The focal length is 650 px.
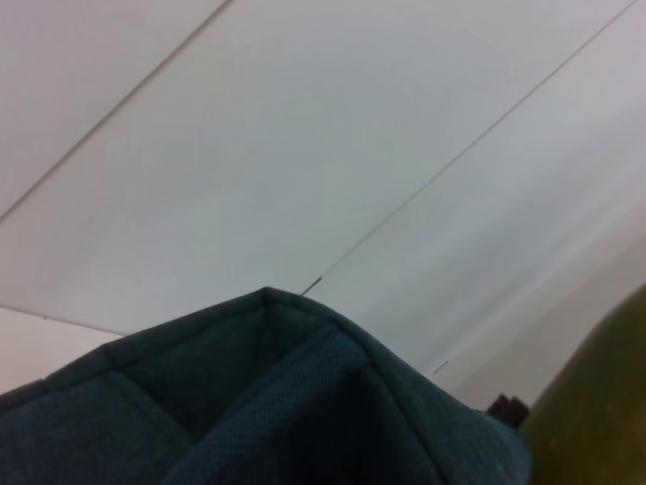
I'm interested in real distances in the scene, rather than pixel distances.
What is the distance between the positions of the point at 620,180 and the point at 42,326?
0.932 metres

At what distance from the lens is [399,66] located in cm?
50.1

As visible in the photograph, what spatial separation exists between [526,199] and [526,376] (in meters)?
0.846

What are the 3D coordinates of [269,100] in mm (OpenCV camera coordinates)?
(-37, -97, 449)

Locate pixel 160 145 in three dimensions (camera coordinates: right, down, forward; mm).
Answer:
(-105, -63, 423)

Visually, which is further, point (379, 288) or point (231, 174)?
point (379, 288)

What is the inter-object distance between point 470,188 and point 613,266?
1.005 metres

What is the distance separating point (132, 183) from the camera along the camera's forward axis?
43.6 centimetres

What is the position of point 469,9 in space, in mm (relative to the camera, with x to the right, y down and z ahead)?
(110, -176, 498)

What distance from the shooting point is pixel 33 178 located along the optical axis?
0.388 meters

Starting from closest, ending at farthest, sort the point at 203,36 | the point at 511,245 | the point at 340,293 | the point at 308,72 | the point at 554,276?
the point at 203,36, the point at 308,72, the point at 340,293, the point at 511,245, the point at 554,276

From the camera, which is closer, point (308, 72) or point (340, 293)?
point (308, 72)

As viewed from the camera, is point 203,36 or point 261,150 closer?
point 203,36

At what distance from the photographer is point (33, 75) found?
0.337 meters

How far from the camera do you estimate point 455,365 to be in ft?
4.722

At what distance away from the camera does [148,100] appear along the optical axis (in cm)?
39.1

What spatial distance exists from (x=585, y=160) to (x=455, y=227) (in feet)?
0.791

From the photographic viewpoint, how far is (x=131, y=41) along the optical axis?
354 mm

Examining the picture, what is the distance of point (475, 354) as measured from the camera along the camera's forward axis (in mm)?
1463

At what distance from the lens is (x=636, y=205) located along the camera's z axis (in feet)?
4.233

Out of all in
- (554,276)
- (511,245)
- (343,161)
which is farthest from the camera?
(554,276)

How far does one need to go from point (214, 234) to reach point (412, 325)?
22.07 inches

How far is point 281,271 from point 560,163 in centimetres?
43.5
